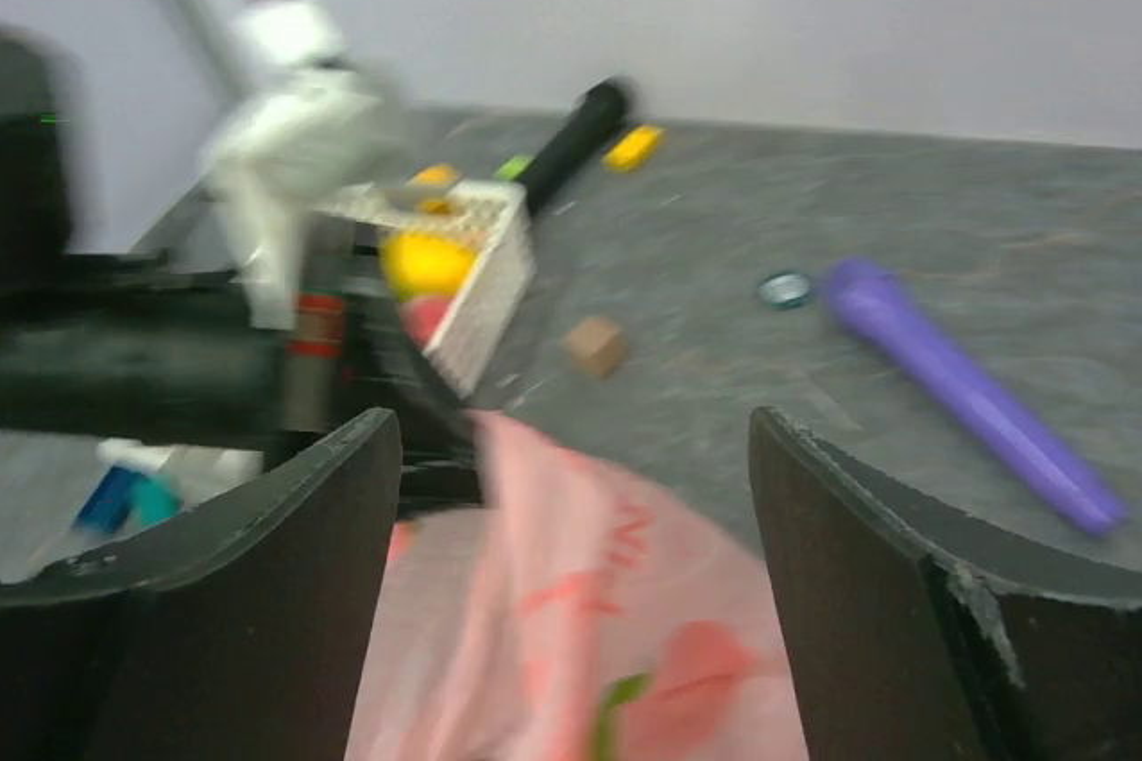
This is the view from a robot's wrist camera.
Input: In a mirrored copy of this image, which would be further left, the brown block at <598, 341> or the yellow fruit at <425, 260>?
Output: the brown block
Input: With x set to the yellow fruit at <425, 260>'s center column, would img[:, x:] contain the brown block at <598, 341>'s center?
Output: yes
